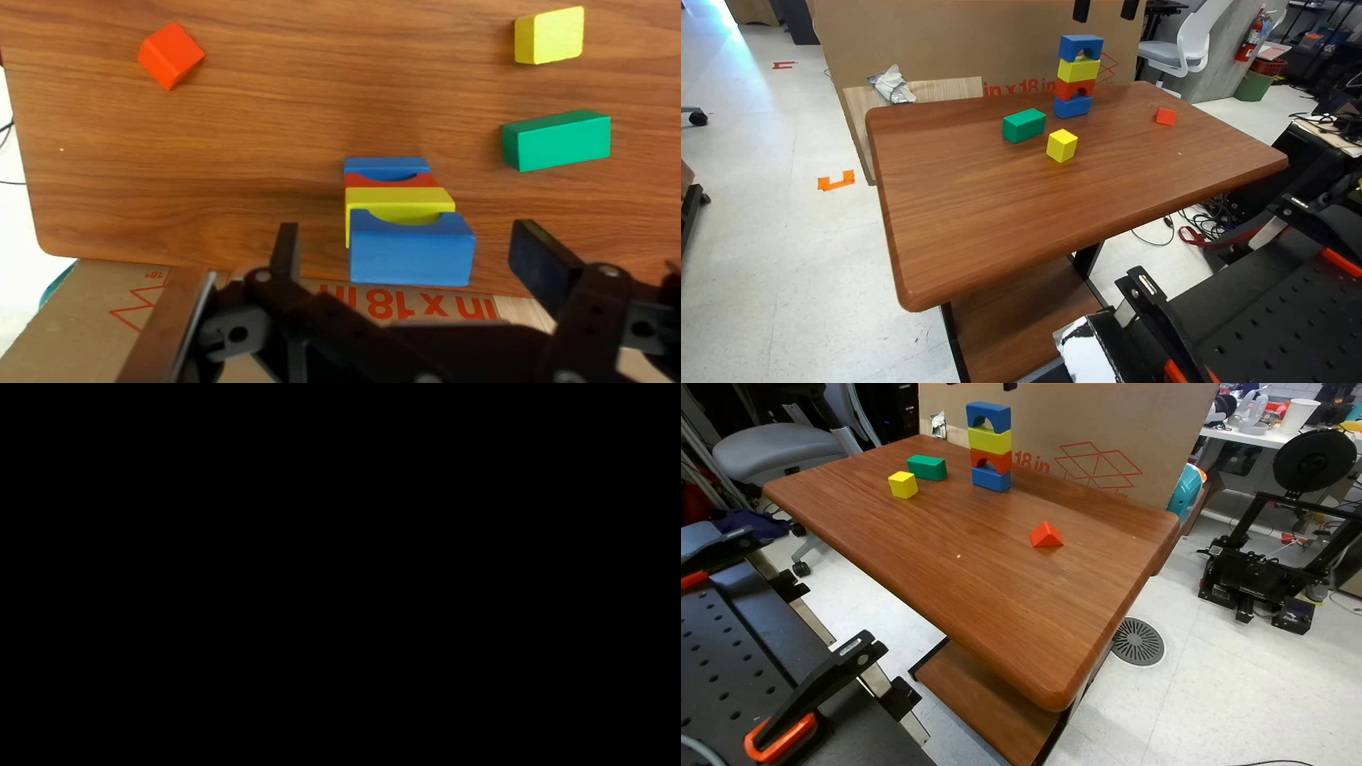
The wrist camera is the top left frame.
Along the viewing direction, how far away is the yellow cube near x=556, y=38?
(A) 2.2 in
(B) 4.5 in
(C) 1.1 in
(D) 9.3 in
D

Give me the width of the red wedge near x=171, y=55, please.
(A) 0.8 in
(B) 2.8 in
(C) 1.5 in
C

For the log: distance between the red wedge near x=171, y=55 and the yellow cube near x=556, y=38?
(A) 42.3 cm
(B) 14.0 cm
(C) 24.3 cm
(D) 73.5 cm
C

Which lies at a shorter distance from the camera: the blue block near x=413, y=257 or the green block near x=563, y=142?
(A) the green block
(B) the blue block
B

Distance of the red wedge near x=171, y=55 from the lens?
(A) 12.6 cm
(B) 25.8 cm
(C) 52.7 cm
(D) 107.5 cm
B

